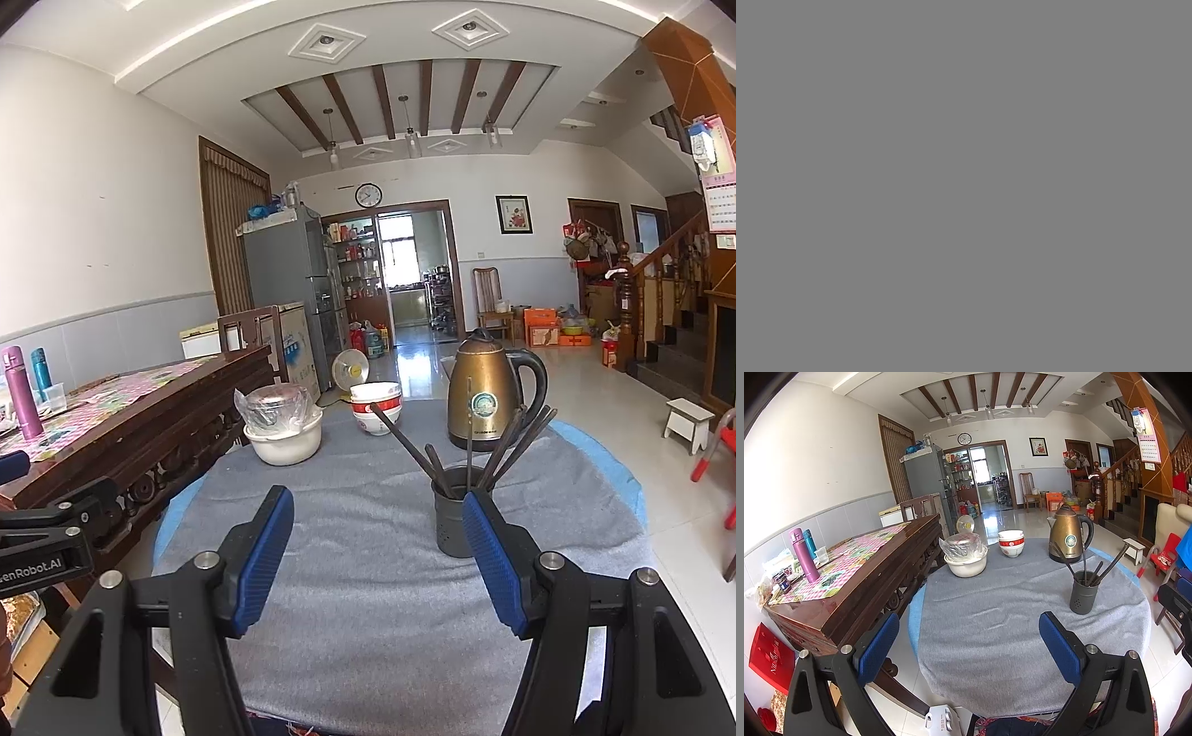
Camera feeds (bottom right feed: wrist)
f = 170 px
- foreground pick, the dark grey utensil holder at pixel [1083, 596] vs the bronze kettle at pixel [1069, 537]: dark grey utensil holder
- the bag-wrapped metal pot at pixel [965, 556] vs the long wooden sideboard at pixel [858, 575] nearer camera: long wooden sideboard
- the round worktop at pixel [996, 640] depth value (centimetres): 39.6
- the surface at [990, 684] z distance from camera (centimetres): 28.6
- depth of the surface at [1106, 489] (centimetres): 212.6
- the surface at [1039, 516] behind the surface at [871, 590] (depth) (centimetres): 312.4
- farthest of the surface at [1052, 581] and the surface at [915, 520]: surface at [915, 520]
